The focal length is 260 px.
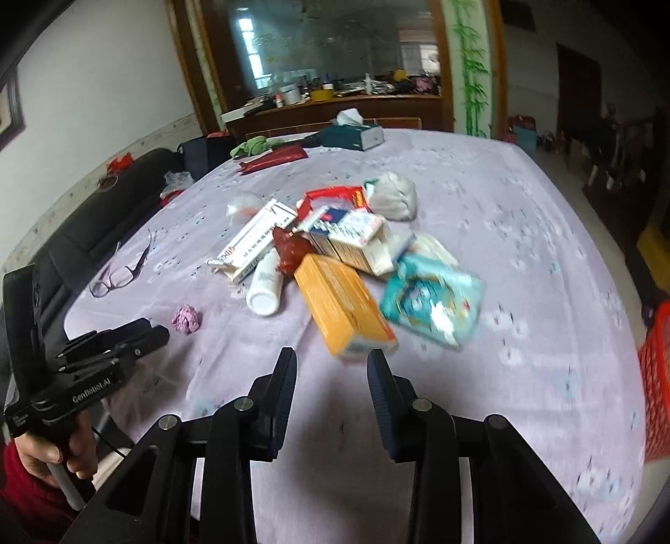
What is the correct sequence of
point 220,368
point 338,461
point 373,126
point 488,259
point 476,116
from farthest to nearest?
point 476,116 > point 373,126 > point 488,259 > point 220,368 > point 338,461

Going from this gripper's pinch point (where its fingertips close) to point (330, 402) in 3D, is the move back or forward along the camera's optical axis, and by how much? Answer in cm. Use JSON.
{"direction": "forward", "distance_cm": 4.1}

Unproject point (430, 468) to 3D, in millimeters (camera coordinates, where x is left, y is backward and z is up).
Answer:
(-24, -48, -44)

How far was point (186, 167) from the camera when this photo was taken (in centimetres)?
121.0

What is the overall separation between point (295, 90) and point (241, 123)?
38.0 cm

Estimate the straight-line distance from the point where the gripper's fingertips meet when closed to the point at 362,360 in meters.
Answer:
0.068

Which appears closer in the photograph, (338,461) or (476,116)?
(338,461)

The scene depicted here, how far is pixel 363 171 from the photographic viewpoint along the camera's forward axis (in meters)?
0.447

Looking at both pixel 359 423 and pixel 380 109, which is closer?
pixel 359 423

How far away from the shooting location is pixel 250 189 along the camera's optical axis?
47.8cm

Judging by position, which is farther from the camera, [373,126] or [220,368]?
[373,126]

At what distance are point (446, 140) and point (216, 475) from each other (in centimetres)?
74.9

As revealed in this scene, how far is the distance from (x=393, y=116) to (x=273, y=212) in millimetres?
975

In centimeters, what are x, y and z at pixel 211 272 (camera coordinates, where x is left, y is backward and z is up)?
(15.3, -30.6, 2.1)

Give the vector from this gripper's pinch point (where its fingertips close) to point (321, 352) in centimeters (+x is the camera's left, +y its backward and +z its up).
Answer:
(0.8, -7.2, -1.5)

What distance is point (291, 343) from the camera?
0.212 metres

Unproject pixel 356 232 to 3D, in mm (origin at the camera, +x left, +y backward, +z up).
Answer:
(-21, -201, 45)

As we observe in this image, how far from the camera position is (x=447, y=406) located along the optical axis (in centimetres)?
15.1

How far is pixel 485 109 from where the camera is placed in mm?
827

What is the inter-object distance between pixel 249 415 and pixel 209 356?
6.60 inches

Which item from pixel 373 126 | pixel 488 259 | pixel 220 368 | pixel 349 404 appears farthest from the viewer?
pixel 373 126

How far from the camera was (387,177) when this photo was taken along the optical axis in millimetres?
274

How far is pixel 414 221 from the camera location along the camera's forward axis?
1.001ft

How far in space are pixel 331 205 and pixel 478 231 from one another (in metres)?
0.183

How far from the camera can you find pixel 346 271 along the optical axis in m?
0.218

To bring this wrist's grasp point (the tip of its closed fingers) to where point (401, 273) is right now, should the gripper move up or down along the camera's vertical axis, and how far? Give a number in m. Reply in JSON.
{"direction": "up", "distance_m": 0.048}

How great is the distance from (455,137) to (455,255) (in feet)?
1.814
